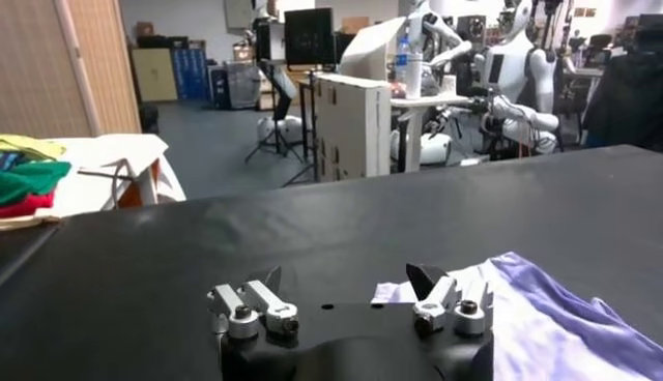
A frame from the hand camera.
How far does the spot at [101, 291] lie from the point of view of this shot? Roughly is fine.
about 36 centimetres
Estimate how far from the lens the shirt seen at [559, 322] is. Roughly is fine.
about 28 centimetres
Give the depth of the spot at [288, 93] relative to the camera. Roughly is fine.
about 368 centimetres
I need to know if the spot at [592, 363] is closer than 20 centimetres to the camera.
no
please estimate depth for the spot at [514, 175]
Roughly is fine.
about 65 centimetres
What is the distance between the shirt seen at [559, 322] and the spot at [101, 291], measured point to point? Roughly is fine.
about 45 centimetres
